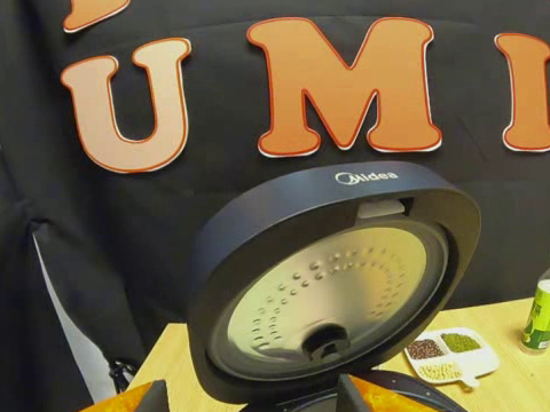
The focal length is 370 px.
**Question:** Say how far the lid at (332, 279) is from the point at (41, 268).
**Answer:** That's roughly 38.0 in.

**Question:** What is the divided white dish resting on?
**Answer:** The wooden table.

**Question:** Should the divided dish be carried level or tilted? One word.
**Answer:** Level

**Question:** Find which of the point at (435, 250) and the point at (87, 192) lies farther from the camera.
**Answer:** Probably the point at (87, 192).

**Question:** Give the 3D distance separating the point at (517, 77) and the point at (305, 30).
**Answer:** Somewhere around 17.5 in.

**Question:** What's the range from the camera to the point at (41, 268)?
**Answer:** Depth: 34.9 in.

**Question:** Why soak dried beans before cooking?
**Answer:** Soaking softens them so they cook faster and more evenly.

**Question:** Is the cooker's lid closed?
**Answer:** No, it's open.

